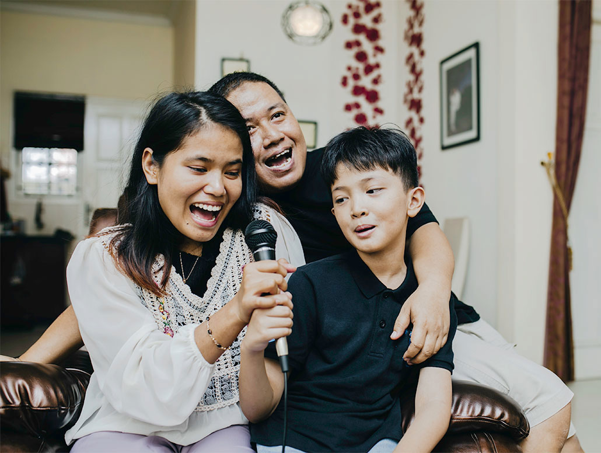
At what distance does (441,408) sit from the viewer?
1117 millimetres

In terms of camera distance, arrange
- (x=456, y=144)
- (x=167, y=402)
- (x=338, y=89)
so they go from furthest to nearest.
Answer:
(x=338, y=89)
(x=456, y=144)
(x=167, y=402)

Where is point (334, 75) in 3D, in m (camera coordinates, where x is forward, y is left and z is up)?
(4.66, -0.31, 1.41)

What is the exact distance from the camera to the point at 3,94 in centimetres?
604

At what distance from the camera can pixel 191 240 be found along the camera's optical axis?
135 cm

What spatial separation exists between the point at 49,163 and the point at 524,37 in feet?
18.4

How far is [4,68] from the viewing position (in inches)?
235

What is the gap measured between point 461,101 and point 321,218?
255 centimetres

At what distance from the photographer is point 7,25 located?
5.95 metres

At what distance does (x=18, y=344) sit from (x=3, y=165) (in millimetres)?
2716

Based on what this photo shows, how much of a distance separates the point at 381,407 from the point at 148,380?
0.53 meters

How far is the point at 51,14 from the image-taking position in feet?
19.8

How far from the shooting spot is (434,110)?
425 centimetres

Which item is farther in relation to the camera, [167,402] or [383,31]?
[383,31]

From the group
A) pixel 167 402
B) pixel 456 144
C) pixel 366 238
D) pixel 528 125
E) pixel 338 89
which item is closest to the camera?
pixel 167 402

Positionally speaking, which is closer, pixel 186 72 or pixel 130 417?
pixel 130 417

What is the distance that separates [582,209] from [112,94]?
537cm

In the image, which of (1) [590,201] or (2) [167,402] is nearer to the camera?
(2) [167,402]

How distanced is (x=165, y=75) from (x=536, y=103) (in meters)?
4.65

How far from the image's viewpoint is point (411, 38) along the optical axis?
4.54 m

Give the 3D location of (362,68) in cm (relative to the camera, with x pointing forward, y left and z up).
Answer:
(473, -59, 151)

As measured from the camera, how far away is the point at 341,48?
467 centimetres

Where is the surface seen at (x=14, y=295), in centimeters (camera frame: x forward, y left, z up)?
(520, 299, -72)
